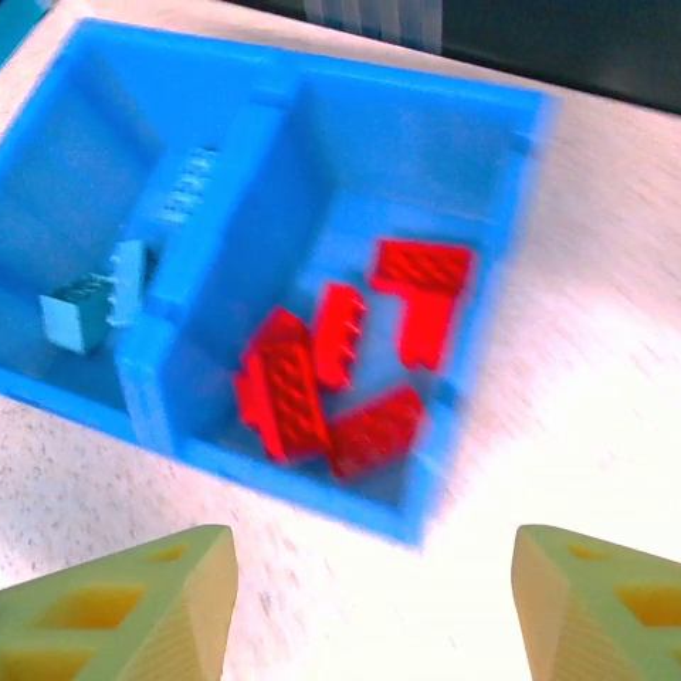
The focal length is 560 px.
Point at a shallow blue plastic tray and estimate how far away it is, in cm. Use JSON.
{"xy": [342, 155], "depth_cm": 36.7}
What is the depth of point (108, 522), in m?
0.355
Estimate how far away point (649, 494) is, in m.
0.319
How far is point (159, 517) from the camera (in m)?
0.352
